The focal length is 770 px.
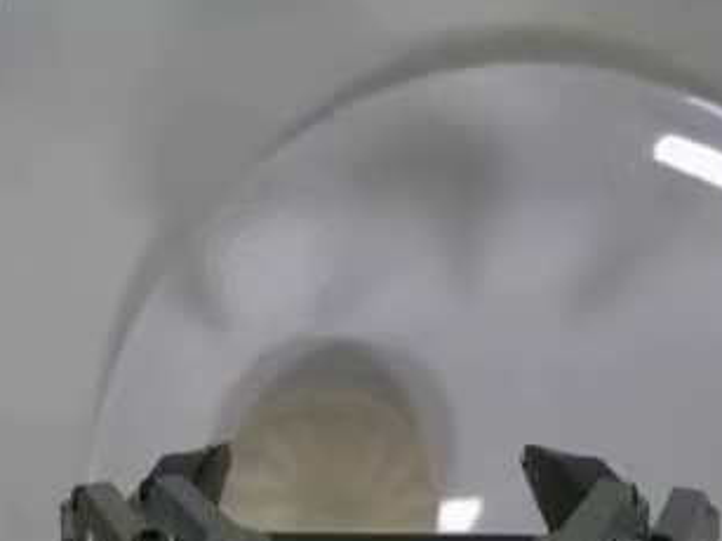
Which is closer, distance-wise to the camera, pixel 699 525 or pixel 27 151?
pixel 699 525

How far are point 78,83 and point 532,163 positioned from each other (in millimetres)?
179

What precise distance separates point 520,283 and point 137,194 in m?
0.15

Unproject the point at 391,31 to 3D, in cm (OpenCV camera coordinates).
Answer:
(1.2, -9.4, 30.5)

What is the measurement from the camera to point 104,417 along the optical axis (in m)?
0.28

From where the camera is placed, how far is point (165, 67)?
0.30m

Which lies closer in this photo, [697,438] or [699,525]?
[699,525]

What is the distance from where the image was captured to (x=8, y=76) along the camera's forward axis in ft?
0.99

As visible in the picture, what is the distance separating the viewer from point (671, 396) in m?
0.30

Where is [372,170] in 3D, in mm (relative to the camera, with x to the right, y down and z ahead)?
(4, -37, 287)

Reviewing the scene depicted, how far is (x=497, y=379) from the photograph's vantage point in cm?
29.5

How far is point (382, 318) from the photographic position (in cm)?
29.3

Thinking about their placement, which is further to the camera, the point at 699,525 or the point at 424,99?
the point at 424,99

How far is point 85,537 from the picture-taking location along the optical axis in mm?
162

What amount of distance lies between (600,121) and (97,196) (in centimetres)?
19.4

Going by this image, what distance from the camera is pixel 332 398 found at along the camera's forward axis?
28.9 centimetres

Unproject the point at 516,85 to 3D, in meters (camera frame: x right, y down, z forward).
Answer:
(0.058, -0.069, 0.290)

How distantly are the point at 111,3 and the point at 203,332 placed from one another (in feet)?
0.45

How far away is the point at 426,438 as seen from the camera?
292mm

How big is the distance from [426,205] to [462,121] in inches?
1.34

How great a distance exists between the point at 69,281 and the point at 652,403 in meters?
0.23
